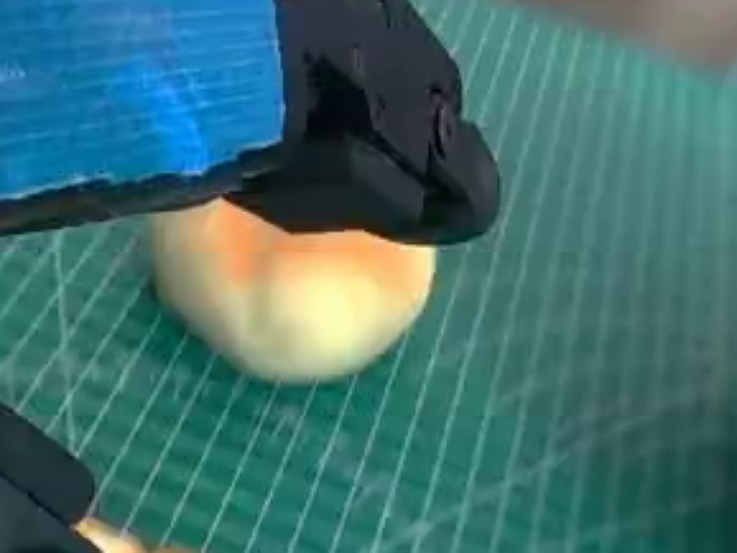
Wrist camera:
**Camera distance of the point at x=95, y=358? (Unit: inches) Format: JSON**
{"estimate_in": 10.3}

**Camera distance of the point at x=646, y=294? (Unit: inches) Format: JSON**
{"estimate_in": 13.0}

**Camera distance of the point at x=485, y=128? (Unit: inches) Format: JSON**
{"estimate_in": 14.7}

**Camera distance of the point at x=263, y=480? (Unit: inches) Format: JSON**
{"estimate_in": 9.7}

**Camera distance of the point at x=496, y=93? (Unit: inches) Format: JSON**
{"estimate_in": 15.4}

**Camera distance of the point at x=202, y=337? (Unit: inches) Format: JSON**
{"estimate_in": 10.7}

